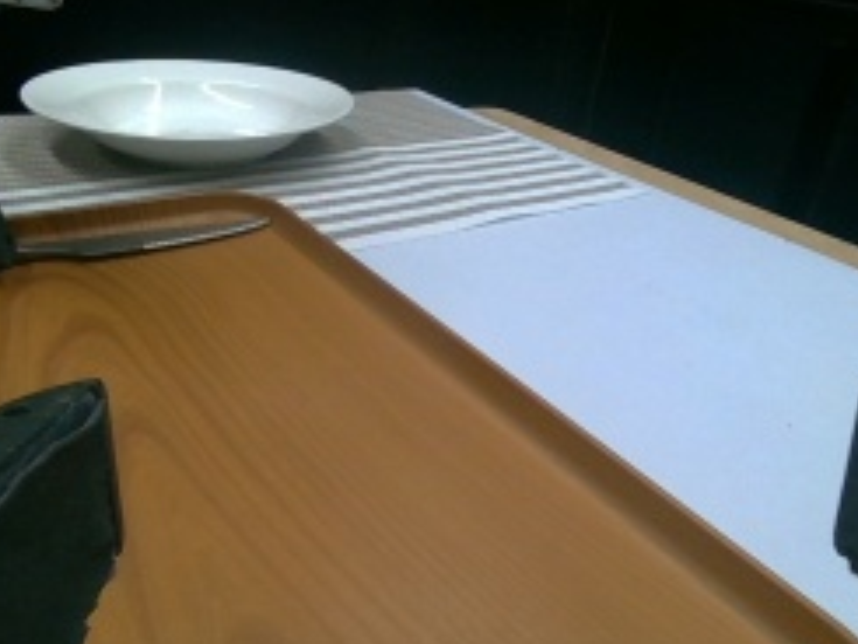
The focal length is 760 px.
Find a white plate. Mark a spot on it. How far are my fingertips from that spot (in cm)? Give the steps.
Where the fingertips would meet: at (472, 400), depth ~ 11.2 cm
White plate: at (187, 103), depth ~ 55.6 cm
Ahead = object depth - fingertip depth = 55.6 - 11.2 = 44.4 cm
Right of the fingertips ~ -17.3 cm
Down from the fingertips ~ -19.2 cm
Total distance = sqrt(ahead**2 + right**2 + down**2) = sqrt(44.4**2 + (-17.3)**2 + (-19.2)**2) = 51.4 cm
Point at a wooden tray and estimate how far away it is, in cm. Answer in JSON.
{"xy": [649, 523], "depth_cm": 22.8}
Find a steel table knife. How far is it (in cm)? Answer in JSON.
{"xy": [106, 243], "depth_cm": 36.8}
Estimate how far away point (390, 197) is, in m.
0.473
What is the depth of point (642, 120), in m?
1.309
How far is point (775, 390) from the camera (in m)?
0.318
